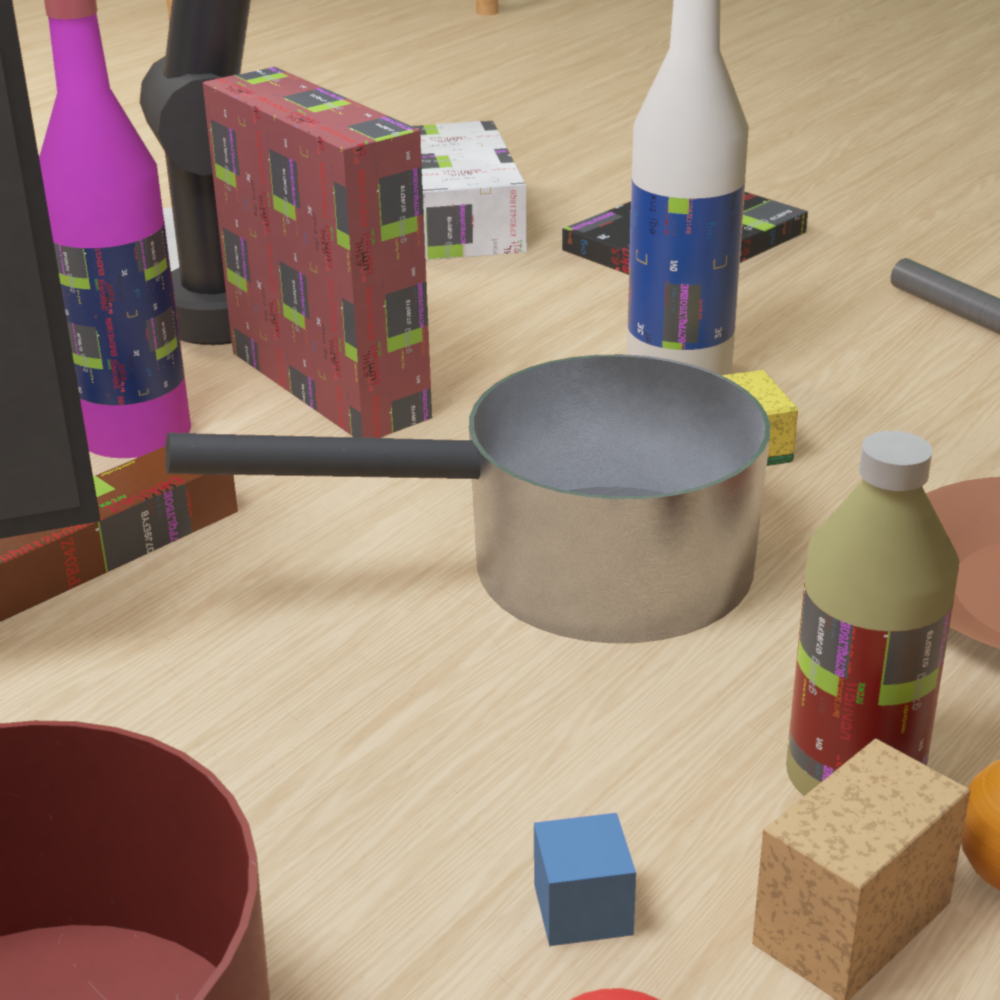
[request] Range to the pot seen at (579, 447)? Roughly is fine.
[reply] Approximately 101 centimetres.
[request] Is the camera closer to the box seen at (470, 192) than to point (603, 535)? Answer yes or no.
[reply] No.
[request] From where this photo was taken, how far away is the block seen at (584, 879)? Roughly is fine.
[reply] Approximately 68 centimetres.
